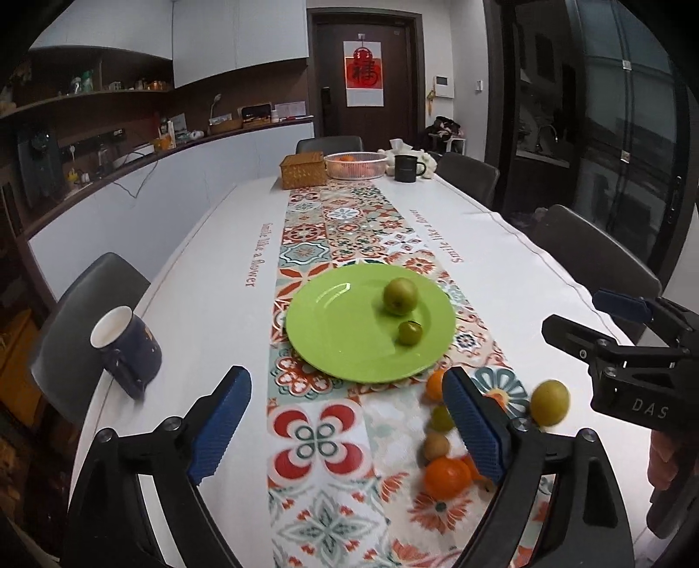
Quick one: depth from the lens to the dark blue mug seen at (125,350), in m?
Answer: The dark blue mug seen at (125,350) sits about 0.240 metres away.
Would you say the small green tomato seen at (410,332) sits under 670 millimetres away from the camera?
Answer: Yep
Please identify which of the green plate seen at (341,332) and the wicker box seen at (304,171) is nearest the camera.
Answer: The green plate is closer.
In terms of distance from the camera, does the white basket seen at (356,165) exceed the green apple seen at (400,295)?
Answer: Yep
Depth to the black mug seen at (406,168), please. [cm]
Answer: About 88.1 centimetres from the camera.
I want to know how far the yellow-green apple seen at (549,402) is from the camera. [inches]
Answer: About 7.7 inches from the camera.
